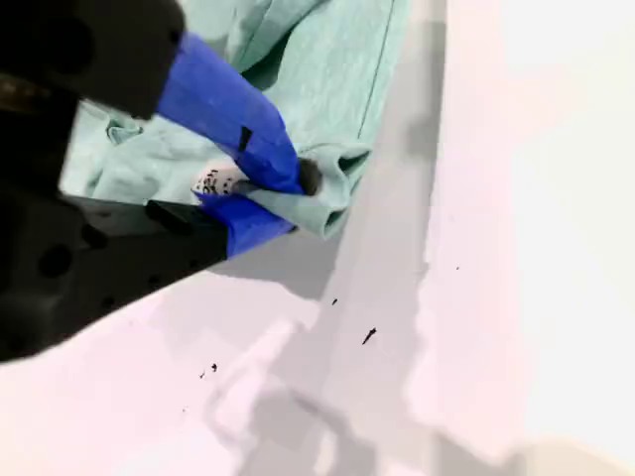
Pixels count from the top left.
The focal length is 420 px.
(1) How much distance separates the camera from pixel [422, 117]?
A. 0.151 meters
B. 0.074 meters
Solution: A. 0.151 meters
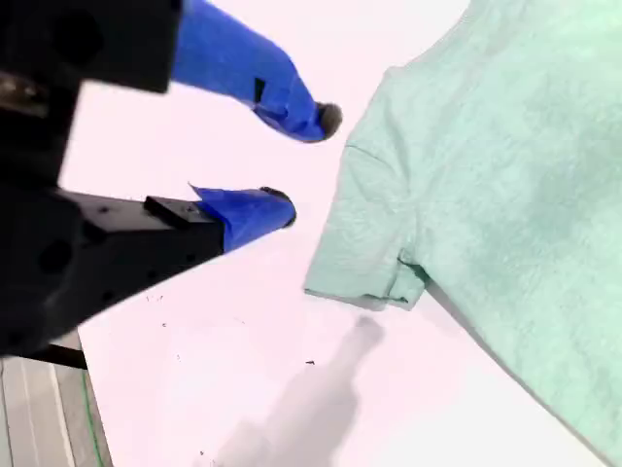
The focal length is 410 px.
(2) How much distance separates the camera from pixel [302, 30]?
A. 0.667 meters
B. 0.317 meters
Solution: B. 0.317 meters
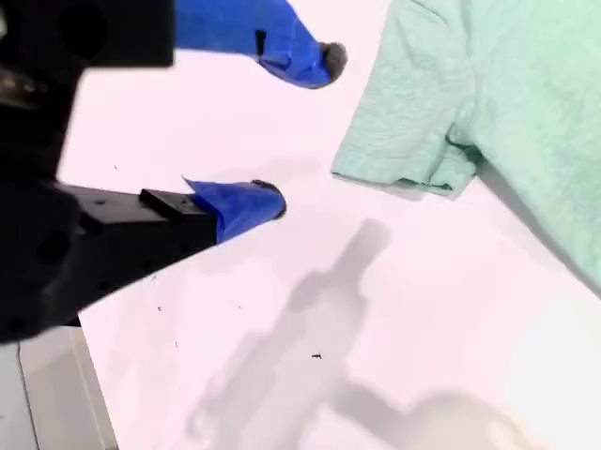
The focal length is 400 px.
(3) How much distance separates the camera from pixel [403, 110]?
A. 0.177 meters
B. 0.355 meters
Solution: A. 0.177 meters
